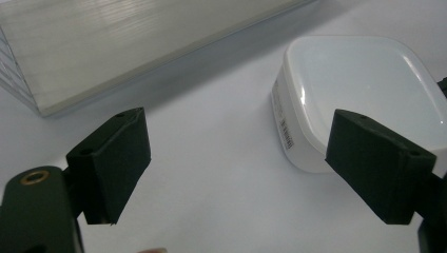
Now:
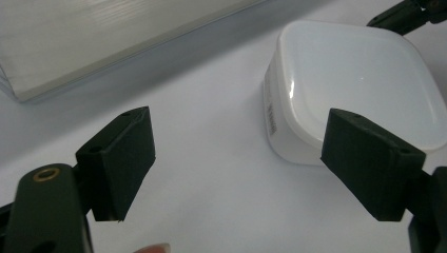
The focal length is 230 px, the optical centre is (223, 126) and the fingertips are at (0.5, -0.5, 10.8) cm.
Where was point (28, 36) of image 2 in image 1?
[51, 55]
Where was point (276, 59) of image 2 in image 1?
[284, 71]
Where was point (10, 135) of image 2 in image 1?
[33, 147]
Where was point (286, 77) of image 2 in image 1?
[296, 86]
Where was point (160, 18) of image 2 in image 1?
[173, 35]
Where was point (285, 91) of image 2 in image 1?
[296, 98]
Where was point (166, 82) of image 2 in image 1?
[178, 96]
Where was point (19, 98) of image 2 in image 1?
[42, 113]
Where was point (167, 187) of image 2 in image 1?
[173, 193]
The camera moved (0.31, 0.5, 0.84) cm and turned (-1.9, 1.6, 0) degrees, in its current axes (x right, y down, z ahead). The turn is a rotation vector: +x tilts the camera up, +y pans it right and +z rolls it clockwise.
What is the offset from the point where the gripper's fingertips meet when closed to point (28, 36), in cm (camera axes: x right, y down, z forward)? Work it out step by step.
Same point in image 1: (51, 55)
Lens distortion: small, but the shift is too small to rely on once the turn is undone
Depth: about 20.9 cm
Right of the camera: about -17.9 cm
Down from the camera: about -8.3 cm
Offset = (right, down, depth) - fingertips = (-17.9, -8.3, 20.9) - (0.5, -0.5, 10.8) = (-18.4, -7.8, 10.1) cm
Between the fingers? no
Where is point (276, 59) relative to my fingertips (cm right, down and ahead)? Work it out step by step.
Same point in image 1: (284, 71)
Lens distortion: small
Corrected for the turn = (284, 71) rotated by (1.9, -1.6, 0) degrees = (278, 63)
Parallax in y = 63 - 59 = 4 px, too small to triangulate
Depth: about 18.1 cm
Right of the camera = (x - centre x) * depth / focal length = (276 - 223) * 18.1 / 230 = 4.2 cm
Down from the camera = (y - centre y) * depth / focal length = (59 - 126) * 18.1 / 230 = -5.3 cm
Offset = (right, down, depth) - fingertips = (4.2, -5.3, 18.1) - (0.5, -0.5, 10.8) = (3.7, -4.8, 7.3) cm
Between the fingers? no
